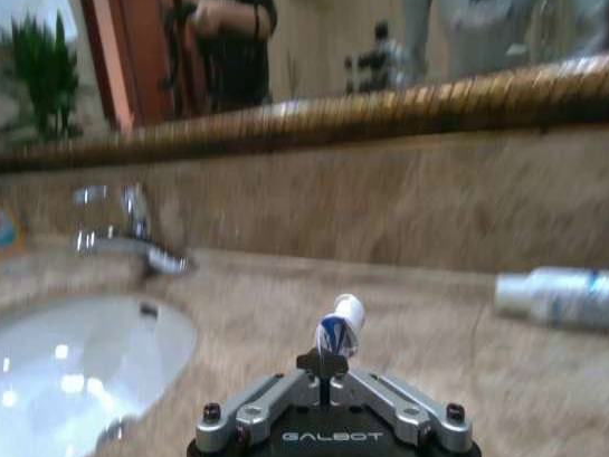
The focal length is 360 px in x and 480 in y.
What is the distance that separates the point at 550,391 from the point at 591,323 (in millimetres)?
92

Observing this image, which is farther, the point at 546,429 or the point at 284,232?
the point at 284,232

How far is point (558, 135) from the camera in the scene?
0.382m

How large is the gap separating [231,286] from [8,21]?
1256 millimetres

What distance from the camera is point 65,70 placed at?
3.647 ft

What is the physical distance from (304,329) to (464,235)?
21.3 centimetres

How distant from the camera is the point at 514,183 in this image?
16.06 inches

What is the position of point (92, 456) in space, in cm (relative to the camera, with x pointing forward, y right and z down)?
(28.8, -17.4, 14.0)

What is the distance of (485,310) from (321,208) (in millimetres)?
239

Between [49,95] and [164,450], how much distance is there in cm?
113.2

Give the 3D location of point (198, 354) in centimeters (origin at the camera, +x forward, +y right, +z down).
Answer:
(39.5, -11.7, 10.5)

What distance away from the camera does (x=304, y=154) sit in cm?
52.6

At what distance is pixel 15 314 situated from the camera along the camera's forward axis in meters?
0.573

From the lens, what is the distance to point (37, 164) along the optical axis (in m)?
0.853

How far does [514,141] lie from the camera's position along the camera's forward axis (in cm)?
40.0

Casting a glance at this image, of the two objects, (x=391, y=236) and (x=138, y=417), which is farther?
(x=391, y=236)

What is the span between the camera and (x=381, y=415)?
0.448 ft

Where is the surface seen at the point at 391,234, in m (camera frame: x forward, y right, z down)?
(0.487, 0.116, 0.006)

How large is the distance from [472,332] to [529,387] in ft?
0.243

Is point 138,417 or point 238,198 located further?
point 238,198

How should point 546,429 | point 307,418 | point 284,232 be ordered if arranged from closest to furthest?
point 307,418 → point 546,429 → point 284,232

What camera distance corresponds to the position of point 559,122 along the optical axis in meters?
0.379

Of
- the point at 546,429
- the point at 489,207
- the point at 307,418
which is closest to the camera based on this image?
the point at 307,418
